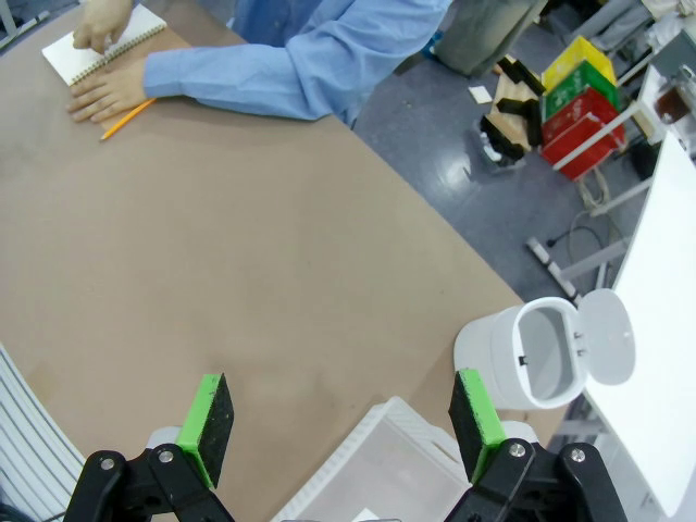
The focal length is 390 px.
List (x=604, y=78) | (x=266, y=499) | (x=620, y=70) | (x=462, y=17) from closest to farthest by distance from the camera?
(x=266, y=499) < (x=462, y=17) < (x=604, y=78) < (x=620, y=70)

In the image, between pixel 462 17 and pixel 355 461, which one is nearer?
pixel 355 461

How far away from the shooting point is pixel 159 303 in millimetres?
450

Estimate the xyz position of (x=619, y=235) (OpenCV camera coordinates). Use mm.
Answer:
(1707, -229, 2068)

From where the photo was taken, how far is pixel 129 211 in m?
0.470

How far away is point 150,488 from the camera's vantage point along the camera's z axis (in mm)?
81

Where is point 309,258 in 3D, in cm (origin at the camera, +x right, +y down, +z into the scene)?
(-5.0, -1.8, 52.0)

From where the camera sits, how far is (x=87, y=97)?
0.476 meters

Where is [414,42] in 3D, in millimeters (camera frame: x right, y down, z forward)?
(100, -341, 515)

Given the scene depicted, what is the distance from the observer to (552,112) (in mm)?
2027

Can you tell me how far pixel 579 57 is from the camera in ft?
6.332

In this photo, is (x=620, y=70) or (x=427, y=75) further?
(x=620, y=70)

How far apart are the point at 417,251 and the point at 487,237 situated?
1282 mm

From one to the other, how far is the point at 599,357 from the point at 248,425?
1.423ft

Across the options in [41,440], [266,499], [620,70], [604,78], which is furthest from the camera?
[620,70]

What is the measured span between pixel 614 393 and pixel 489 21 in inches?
68.94

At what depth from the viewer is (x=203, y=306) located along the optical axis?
1.526 ft

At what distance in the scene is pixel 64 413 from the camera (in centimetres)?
37.6

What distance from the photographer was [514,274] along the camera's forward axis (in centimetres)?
171.2

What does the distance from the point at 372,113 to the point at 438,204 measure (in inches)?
20.90

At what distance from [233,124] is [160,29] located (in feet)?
0.888

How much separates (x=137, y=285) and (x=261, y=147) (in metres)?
0.261
